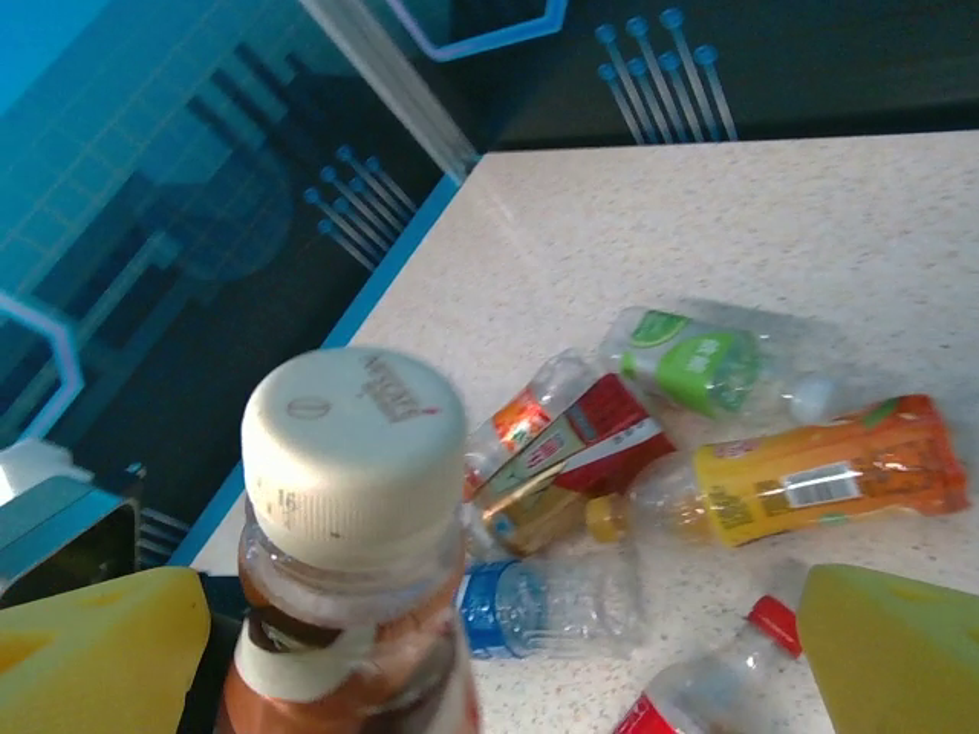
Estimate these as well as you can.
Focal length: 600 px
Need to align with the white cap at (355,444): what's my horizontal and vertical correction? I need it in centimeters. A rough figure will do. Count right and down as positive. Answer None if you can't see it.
[-2, -3]
